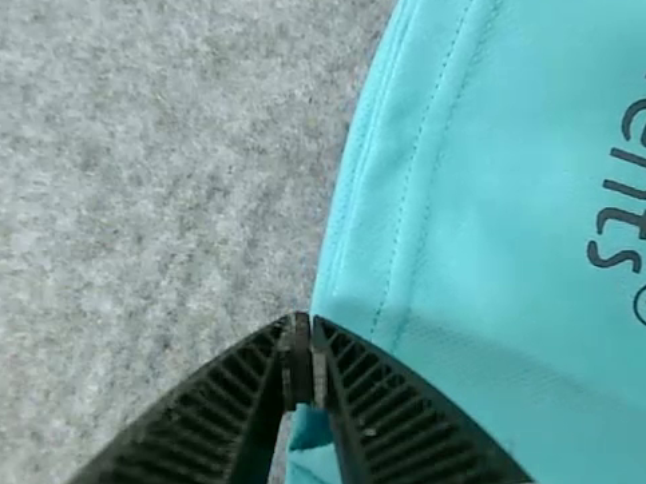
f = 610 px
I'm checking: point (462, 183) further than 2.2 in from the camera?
Yes.
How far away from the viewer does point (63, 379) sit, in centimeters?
14.8
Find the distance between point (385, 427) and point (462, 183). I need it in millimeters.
65
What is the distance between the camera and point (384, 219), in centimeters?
13.7
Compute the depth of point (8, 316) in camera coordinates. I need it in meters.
0.149
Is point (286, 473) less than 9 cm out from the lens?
No.
